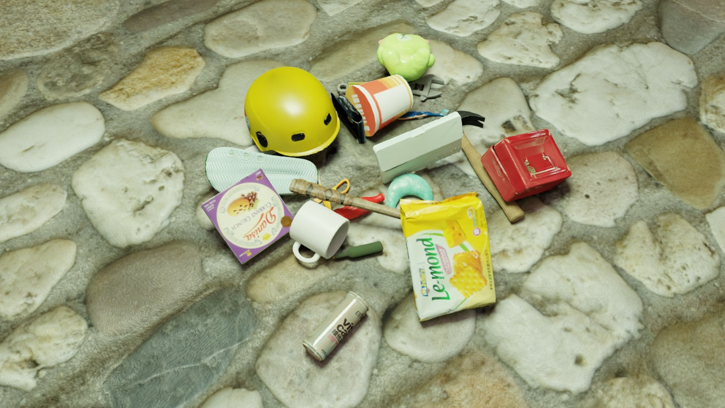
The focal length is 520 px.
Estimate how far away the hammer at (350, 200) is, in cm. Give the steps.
Opposite edges: (290, 183), (400, 217)
Real span across the view ≈ 23.9 cm
Apparent span = √((400 - 290)² + (217 - 183)²) = 115 px
Depth = focal length · real span / apparent span = 520 · 23.9 / 115 = 108.1 cm
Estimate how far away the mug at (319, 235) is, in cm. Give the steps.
Opposite edges: (332, 210), (302, 262)
Real span across the view ≈ 12.4 cm
Apparent span = √((332 - 302)² + (262 - 210)²) = 60 px
Depth = focal length · real span / apparent span = 520 · 12.4 / 60 = 107.5 cm
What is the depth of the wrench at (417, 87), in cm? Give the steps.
Opposite edges: (338, 94), (445, 83)
Real span across the view ≈ 27.3 cm
Apparent span = √((445 - 338)² + (94 - 83)²) = 108 px
Depth = focal length · real span / apparent span = 520 · 27.3 / 108 = 131.4 cm
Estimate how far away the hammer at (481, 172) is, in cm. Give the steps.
Opposite edges: (464, 111), (511, 223)
Real span across the view ≈ 28.0 cm
Apparent span = √((511 - 464)² + (223 - 111)²) = 121 px
Depth = focal length · real span / apparent span = 520 · 28.0 / 121 = 120.3 cm
